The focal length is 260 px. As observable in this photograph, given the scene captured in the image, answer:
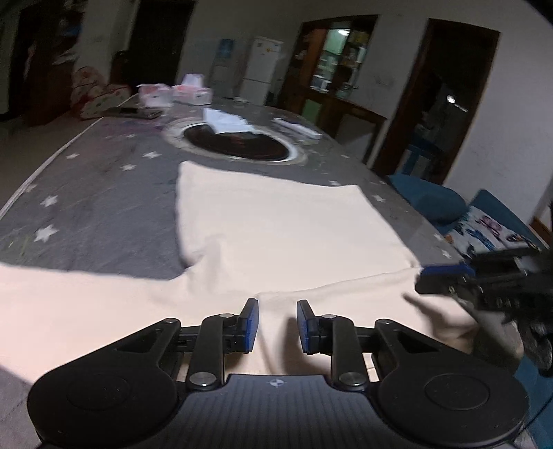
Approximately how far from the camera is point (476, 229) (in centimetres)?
122.3

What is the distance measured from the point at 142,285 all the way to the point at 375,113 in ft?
8.826

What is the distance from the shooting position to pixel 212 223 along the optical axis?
0.806 feet

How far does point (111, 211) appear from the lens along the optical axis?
0.228 metres

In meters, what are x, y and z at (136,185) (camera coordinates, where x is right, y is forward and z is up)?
(-0.175, 0.278, 0.070)

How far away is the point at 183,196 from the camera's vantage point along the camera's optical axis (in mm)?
264

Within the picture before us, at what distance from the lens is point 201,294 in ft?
0.566

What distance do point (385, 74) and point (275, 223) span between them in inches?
113.98

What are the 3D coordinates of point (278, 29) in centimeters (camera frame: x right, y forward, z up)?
(1.2, 358.3, 401.5)

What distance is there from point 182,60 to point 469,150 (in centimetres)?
458.6

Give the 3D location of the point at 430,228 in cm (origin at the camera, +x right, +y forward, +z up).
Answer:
(30.1, 44.3, 2.8)

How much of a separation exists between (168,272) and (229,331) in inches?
4.66

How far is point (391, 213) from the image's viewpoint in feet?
1.401

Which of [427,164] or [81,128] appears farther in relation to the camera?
[427,164]

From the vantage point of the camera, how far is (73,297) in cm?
13.8

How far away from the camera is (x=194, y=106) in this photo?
70.9cm

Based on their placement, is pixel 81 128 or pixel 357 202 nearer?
pixel 357 202

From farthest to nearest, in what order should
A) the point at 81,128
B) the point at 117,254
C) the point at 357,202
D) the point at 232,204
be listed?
the point at 81,128 > the point at 357,202 > the point at 232,204 > the point at 117,254

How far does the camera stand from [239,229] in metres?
0.251

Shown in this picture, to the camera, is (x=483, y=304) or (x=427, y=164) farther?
(x=427, y=164)

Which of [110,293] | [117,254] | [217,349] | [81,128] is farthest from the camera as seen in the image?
[81,128]

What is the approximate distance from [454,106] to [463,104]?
0.189 m

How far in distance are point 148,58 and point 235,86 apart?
5.824 feet
